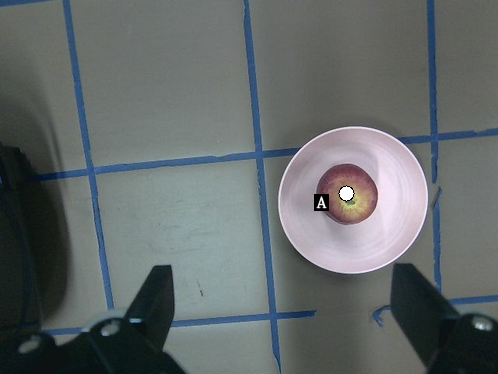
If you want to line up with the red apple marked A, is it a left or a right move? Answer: Right, as far as I can tell.
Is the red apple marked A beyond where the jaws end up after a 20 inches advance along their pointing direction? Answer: No.
